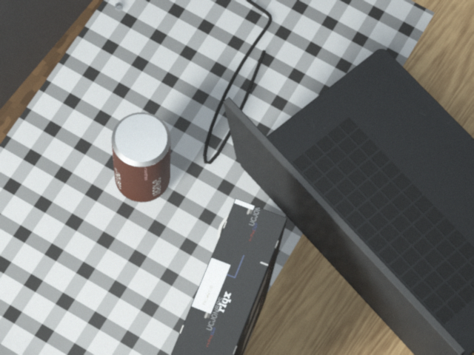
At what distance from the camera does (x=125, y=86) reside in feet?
5.273

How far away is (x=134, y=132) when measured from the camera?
145.3 cm

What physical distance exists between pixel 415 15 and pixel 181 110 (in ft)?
1.073

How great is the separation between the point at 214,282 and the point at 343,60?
50.5cm

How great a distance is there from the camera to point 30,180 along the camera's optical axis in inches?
61.23

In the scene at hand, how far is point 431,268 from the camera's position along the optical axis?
60.17 inches

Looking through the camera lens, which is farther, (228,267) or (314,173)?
(314,173)

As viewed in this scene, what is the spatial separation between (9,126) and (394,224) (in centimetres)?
96.9

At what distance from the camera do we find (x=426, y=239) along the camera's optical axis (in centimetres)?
154.3

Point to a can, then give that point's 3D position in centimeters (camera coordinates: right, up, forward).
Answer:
(141, 157), at (-10.5, 2.3, 144.3)

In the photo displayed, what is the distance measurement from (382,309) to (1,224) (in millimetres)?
455

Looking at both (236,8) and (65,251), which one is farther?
(236,8)

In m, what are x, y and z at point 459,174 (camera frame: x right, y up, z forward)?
(0.269, 0.004, 1.576)

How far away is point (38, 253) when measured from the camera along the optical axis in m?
1.523

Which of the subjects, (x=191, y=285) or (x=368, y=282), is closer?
(x=368, y=282)

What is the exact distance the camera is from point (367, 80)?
1.615m

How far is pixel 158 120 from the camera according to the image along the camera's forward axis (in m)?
1.460

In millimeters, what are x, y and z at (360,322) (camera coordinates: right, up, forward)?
(143, -168, 1514)
